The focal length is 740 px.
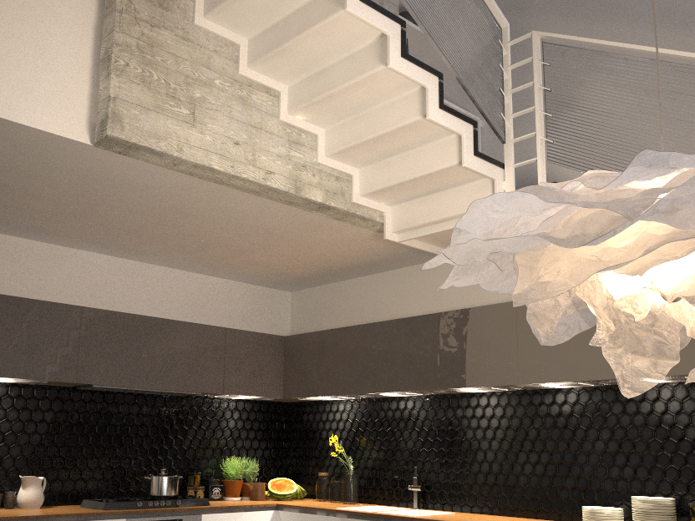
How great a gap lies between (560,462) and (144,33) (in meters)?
3.46

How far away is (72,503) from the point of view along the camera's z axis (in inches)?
197

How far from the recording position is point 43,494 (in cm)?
474

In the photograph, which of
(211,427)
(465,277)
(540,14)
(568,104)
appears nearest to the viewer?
(465,277)

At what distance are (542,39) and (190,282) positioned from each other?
324 cm

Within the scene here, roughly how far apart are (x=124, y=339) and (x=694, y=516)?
146 inches

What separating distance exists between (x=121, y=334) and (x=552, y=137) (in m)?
3.13

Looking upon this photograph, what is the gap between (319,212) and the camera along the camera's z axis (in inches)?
178

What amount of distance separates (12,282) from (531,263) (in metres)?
4.25

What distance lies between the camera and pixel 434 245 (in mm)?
5024

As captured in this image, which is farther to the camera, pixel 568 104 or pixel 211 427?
pixel 211 427

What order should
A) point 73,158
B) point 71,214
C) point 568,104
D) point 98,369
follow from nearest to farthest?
point 73,158 → point 568,104 → point 71,214 → point 98,369

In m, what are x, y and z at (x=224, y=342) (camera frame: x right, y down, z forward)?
(-0.97, 0.65, 5.76)

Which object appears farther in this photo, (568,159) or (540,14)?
(540,14)

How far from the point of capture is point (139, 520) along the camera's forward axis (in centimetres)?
471

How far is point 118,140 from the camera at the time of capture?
350cm

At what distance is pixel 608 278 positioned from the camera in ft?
5.84

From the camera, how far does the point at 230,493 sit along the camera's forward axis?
5.77 metres

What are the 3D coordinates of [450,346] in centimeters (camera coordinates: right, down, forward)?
(69, 58, 497)

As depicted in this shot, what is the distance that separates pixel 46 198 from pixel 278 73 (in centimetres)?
154

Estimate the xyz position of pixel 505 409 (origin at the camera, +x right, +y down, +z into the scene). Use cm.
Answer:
(106, 100, 497)

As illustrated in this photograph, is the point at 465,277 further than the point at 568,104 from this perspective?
No

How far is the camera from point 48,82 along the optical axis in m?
3.46
